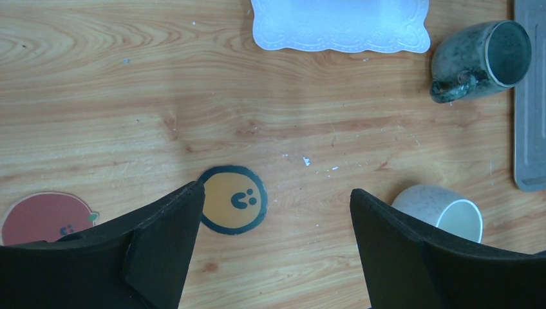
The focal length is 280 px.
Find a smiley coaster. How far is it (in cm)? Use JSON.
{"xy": [235, 196], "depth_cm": 33.2}
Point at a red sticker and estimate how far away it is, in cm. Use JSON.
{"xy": [50, 215], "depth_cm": 27.7}
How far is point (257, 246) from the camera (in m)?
0.344
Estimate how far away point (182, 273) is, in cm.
11.9
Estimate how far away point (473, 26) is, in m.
0.352
